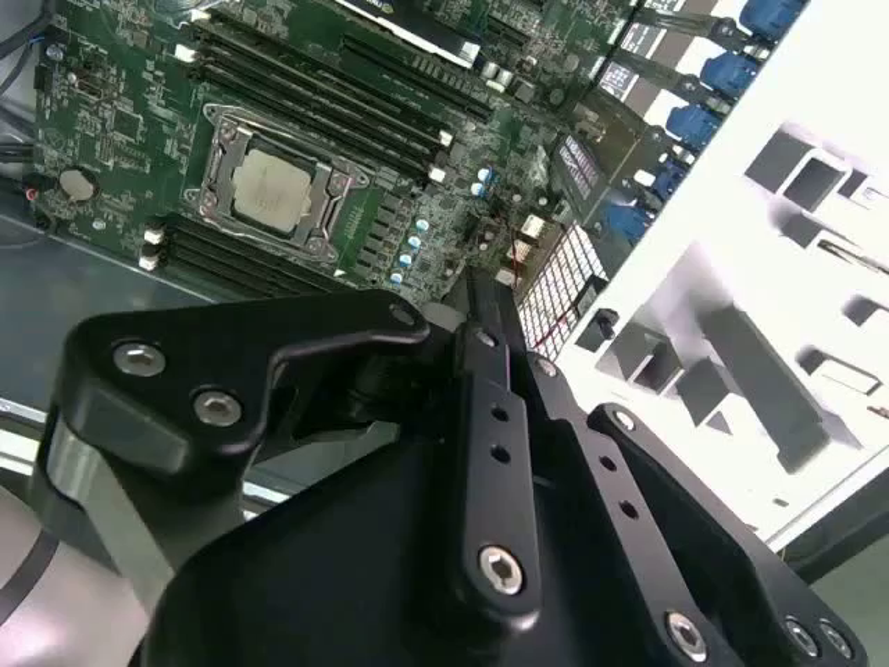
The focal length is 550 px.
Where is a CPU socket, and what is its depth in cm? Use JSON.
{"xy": [275, 186], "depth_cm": 33.3}
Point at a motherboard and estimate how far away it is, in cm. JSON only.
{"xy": [247, 146], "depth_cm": 32.4}
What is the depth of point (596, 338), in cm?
21.4
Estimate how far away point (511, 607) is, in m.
0.060
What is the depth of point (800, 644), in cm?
7.7
